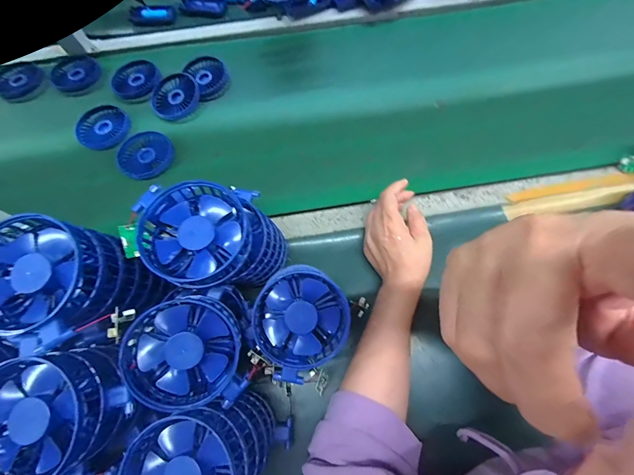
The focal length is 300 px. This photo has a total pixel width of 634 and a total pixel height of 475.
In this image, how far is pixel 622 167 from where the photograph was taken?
0.441m

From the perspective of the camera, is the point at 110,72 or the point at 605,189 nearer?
the point at 605,189

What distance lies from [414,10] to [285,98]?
12.12 inches

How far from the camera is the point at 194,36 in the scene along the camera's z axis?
1.895 ft

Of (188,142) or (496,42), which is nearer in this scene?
(188,142)

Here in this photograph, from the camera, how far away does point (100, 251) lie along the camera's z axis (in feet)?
0.837

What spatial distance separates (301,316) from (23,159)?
56.4 cm

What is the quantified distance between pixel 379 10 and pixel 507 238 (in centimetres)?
63.3

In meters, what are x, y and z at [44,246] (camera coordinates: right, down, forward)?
(-0.224, 0.008, 0.251)

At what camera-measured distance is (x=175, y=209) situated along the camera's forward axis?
274 millimetres

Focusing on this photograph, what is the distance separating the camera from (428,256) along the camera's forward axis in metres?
0.369

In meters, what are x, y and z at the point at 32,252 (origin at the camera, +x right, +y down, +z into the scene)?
(-0.226, 0.012, 0.241)

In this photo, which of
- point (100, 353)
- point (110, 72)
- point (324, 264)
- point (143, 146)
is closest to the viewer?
point (100, 353)

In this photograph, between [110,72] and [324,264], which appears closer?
[324,264]

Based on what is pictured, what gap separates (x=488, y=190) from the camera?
448mm

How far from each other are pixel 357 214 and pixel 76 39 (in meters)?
0.615

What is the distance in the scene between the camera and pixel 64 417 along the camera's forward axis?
0.752 feet

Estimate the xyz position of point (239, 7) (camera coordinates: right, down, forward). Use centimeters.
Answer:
(-15.1, -44.8, 59.2)

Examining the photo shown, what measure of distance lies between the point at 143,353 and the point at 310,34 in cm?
59.5

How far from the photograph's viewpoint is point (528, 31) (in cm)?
57.1

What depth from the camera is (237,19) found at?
59.1cm

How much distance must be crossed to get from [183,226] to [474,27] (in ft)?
2.127

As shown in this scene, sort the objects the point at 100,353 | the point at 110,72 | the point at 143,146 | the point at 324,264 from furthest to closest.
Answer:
the point at 110,72, the point at 143,146, the point at 324,264, the point at 100,353
